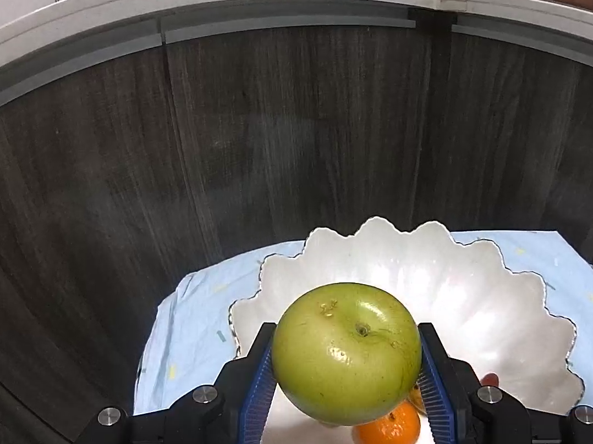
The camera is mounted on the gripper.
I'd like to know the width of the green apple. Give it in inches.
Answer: about 1.7 in
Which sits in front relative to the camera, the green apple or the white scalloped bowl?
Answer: the green apple
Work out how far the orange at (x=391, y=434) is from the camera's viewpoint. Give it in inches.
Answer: about 8.0 in
